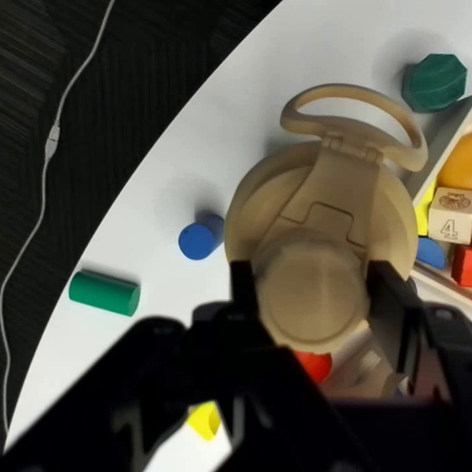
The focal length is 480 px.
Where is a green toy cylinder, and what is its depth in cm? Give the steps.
Location: (99, 290)
Opposite edges: (70, 283), (138, 301)
Span in pixels = √((138 - 70)² + (301 - 283)²) = 70 px
Actual span ≈ 6.6 cm
Depth = focal length × actual span / span in pixels = 480 × 6.6 / 70 = 45.3 cm
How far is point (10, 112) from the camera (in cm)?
128.4
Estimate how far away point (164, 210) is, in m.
0.44
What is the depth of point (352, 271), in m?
0.16
